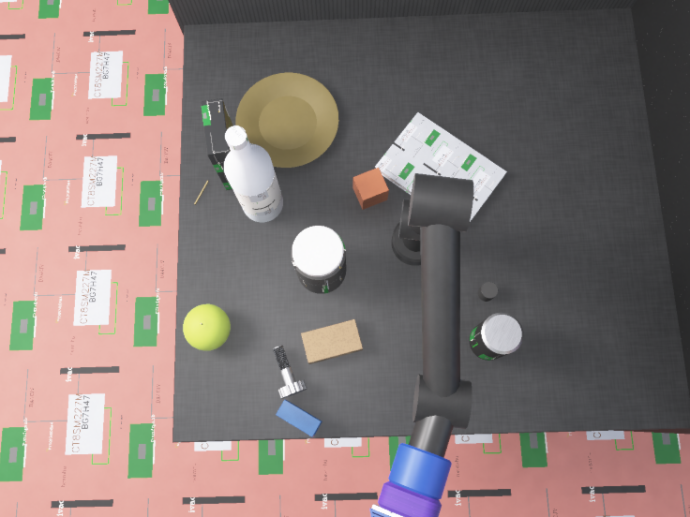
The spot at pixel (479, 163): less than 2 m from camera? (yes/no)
yes
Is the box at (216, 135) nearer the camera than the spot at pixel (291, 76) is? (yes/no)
yes
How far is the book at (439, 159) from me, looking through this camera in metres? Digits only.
1.23
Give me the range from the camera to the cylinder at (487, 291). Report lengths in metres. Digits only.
1.15
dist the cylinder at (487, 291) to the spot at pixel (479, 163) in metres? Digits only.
0.24
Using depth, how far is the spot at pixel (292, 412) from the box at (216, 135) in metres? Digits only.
0.47
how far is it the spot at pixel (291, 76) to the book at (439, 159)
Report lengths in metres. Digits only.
0.33
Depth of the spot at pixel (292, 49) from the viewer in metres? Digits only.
1.30
